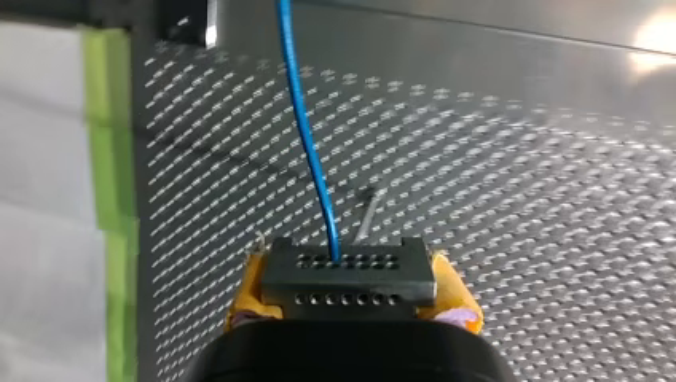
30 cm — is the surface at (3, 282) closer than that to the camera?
no
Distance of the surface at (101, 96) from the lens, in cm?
47.8 cm
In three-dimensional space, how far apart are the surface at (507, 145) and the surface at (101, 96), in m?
0.390 m
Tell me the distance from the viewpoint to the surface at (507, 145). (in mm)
411 mm
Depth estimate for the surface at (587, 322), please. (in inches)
18.2 in
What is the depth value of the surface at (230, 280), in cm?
53.4 cm
